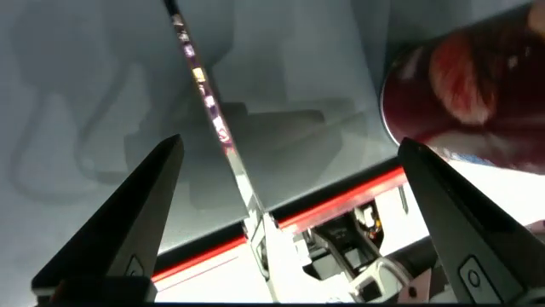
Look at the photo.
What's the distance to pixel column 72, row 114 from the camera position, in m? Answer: I'd say 0.132m.
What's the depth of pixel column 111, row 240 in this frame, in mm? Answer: It's about 76mm away.
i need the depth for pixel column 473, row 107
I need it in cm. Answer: Close to 10.4cm.
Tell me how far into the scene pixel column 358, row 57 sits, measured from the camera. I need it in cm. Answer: Roughly 15.5cm from the viewpoint.
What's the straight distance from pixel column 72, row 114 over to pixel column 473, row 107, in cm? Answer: That's roughly 17.3cm.
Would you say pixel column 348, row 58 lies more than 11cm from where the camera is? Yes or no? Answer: yes
